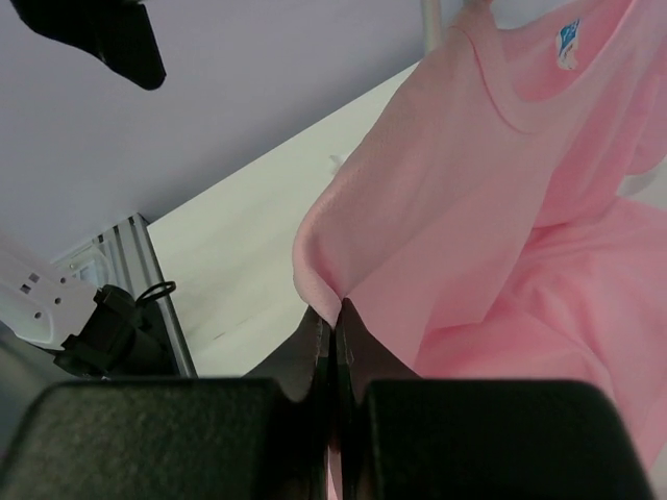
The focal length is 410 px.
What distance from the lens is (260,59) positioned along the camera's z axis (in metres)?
0.647

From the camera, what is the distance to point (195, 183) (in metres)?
0.729

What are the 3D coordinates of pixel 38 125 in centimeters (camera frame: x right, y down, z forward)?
(-41.3, -17.8, 55.6)

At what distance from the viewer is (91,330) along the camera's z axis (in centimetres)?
39.2

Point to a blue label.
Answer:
[568,42]

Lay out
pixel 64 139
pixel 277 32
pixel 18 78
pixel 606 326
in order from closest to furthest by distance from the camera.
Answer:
1. pixel 606 326
2. pixel 18 78
3. pixel 64 139
4. pixel 277 32

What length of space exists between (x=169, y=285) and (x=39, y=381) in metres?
0.215

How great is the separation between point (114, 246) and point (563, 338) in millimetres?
658

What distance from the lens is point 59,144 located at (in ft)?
1.916

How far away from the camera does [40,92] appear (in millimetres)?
534

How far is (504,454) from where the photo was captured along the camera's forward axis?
0.100ft

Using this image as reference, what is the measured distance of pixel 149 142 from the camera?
2.118ft

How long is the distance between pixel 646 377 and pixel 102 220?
767 millimetres

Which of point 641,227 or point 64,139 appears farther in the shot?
point 64,139

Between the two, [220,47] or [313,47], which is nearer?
[220,47]

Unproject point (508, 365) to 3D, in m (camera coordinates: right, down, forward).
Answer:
(0.159, 0.103, 0.379)

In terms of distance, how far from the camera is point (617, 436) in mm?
31

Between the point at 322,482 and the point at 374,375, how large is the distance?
0.021 m
